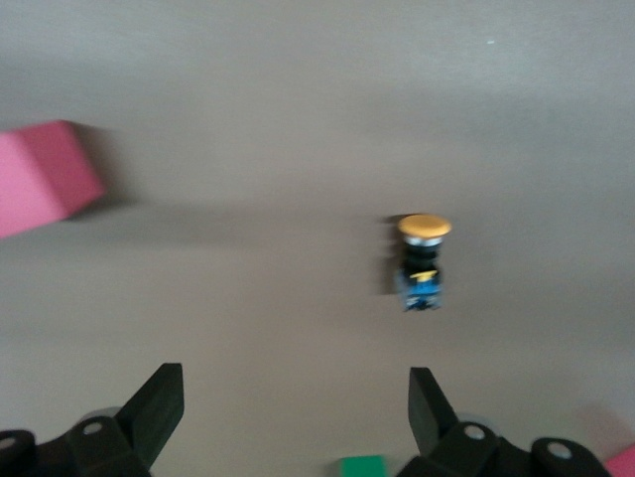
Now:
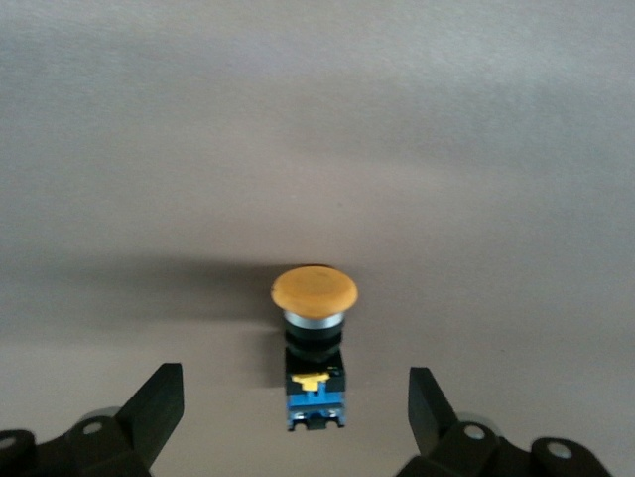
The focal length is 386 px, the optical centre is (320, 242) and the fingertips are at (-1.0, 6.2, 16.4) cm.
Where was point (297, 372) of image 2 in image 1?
[412, 273]
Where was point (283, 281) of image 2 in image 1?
[404, 221]
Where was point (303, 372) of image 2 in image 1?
[416, 272]
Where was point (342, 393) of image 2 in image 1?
[439, 285]
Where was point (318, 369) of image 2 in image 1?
[426, 270]
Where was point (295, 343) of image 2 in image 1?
[413, 255]
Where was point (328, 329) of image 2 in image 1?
[432, 246]
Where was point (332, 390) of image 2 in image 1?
[435, 283]
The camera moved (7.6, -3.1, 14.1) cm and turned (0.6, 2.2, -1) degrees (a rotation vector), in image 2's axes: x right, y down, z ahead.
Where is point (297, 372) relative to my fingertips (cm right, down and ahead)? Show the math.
Match in image 1: (412, 273)
Lens distortion: small
Without the rotation = (412, 273) rotated by (-0.6, -2.2, 1) degrees = (396, 278)
Parallax in x = 396 - 297 = 99 px
Pixels from centre = 396 - 320 = 76 px
Depth = (focal length · move right - pixels from centre · move ahead) / parallax = (386 · 7.6 - 76 · 14.1) / 99 = (2933.6 - 1071.6) / 99 = 1862 / 99 = 18.8 cm
Right of the camera = (x - centre x) · depth / focal length = (297 - 320) · 18.8 / 386 = -1.1 cm
Down from the camera = (y - centre y) · depth / focal length = (372 - 242) · 18.8 / 386 = 6.3 cm
From the fingertips = (right, down, depth) - fingertips = (-1.1, 6.3, 18.8) - (-1.0, 6.2, 16.4) = (-0.1, 0.1, 2.4) cm
Would the fingertips close on that exact spot? no
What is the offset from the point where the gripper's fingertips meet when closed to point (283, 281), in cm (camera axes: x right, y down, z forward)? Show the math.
Match in image 1: (404, 221)
Lens distortion: small
Without the rotation = (404, 221) rotated by (-0.6, -2.2, 1) degrees = (389, 227)
Parallax in x = 389 - 283 = 106 px
Pixels from centre = 389 - 320 = 69 px
Depth = (focal length · move right - pixels from centre · move ahead) / parallax = (386 · 7.6 - 69 · 14.1) / 106 = (2933.6 - 972.9) / 106 = 1960.7 / 106 = 18.5 cm
Right of the camera = (x - centre x) · depth / focal length = (283 - 320) · 18.5 / 386 = -1.8 cm
Down from the camera = (y - centre y) · depth / focal length = (281 - 242) · 18.5 / 386 = 1.9 cm
From the fingertips = (right, down, depth) - fingertips = (-1.8, 1.9, 18.5) - (-1.0, 6.2, 16.4) = (-0.8, -4.3, 2.1) cm
Would the fingertips close on that exact spot? no
